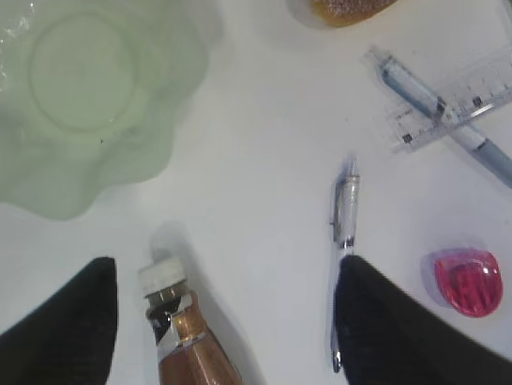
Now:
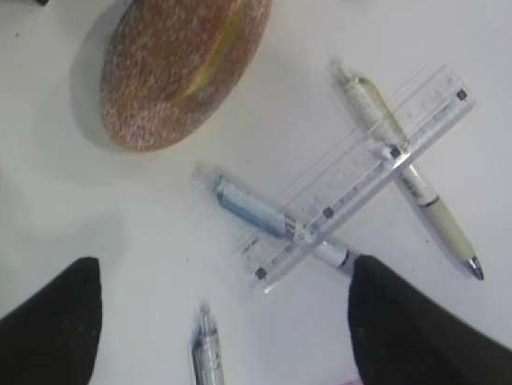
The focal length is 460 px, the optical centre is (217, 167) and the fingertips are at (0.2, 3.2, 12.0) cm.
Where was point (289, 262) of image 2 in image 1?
[434, 135]
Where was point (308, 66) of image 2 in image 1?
out of view
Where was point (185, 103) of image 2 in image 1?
out of view
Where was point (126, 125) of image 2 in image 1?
out of view
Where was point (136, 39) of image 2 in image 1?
out of view
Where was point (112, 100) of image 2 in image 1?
out of view
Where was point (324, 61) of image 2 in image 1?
out of view
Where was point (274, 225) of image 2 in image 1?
[426, 104]
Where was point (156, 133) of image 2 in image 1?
[353, 3]
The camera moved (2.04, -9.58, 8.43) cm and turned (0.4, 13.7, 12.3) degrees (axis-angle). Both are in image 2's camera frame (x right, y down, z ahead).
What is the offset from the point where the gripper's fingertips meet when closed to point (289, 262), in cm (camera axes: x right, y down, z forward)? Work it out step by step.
In image 1: (434, 135)
Lens distortion: small
Without the rotation = (434, 135) rotated by (-0.4, -13.7, -12.3) degrees = (301, 110)
Shift in y = 110 - 262 = -152 px
Pixels from centre = 110 - 167 = -57 px
Depth = (focal length * move down - pixels from centre * move ahead) / shift = (460 * (-9.58) - (-57) * 8.43) / (-152) = (-4406.8 - (-480.51)) / (-152) = -3926.29 / (-152) = 25.8 cm
Right of the camera = (x - centre x) * depth / focal length = (289 - 217) * 25.8 / 460 = 4.0 cm
Down from the camera = (y - centre y) * depth / focal length = (262 - 167) * 25.8 / 460 = 5.3 cm
From the fingertips = (right, down, depth) - fingertips = (4.0, 5.3, 25.8) - (0.2, 3.2, 12.0) = (3.8, 2.1, 13.8) cm
Between the fingers? no
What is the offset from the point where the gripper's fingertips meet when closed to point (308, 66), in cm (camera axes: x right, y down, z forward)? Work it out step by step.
In image 1: out of view, so can't triangulate
Estimated depth ~ 26.8 cm
Right of the camera = (x - centre x) * depth / focal length = (308 - 217) * 26.8 / 460 = 5.3 cm
Down from the camera = (y - centre y) * depth / focal length = (66 - 167) * 26.8 / 460 = -5.9 cm
From the fingertips = (right, down, depth) - fingertips = (5.3, -5.9, 26.8) - (0.2, 3.2, 12.0) = (5.1, -9.1, 14.8) cm
Between the fingers? no
